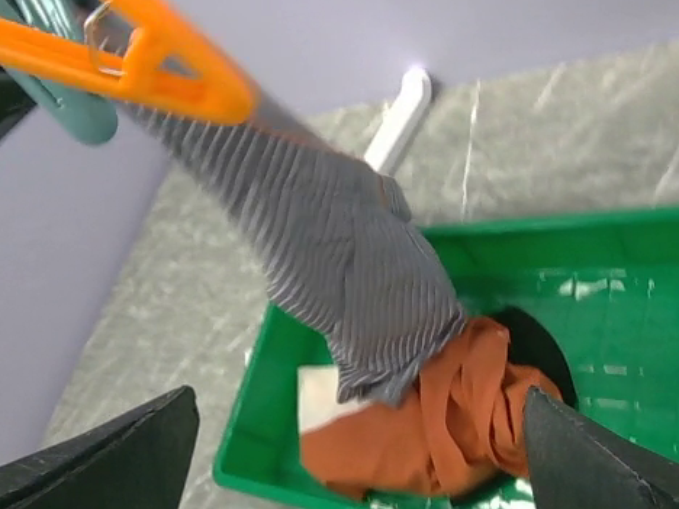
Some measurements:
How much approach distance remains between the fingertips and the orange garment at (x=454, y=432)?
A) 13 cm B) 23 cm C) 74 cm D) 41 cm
A
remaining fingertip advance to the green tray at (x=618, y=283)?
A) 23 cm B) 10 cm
A
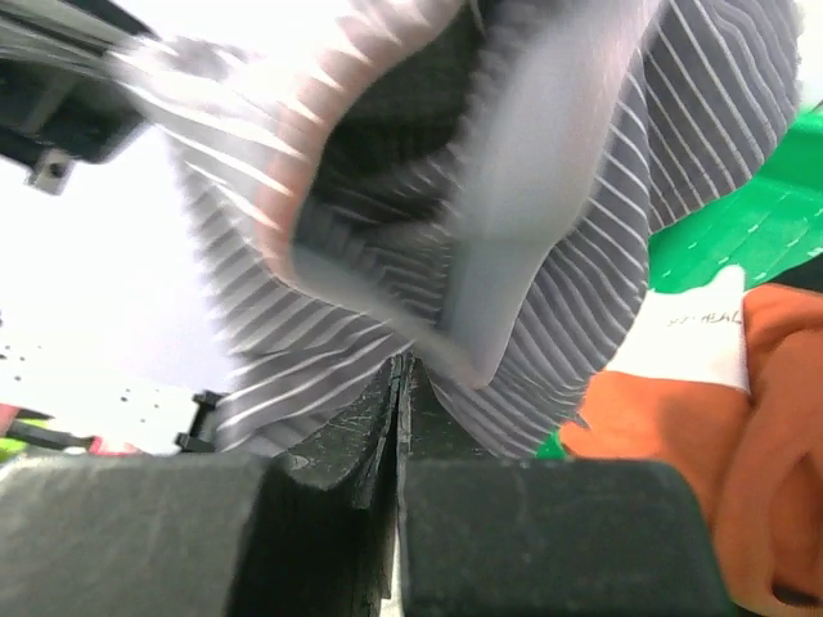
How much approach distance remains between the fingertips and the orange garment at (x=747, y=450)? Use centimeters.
1 cm
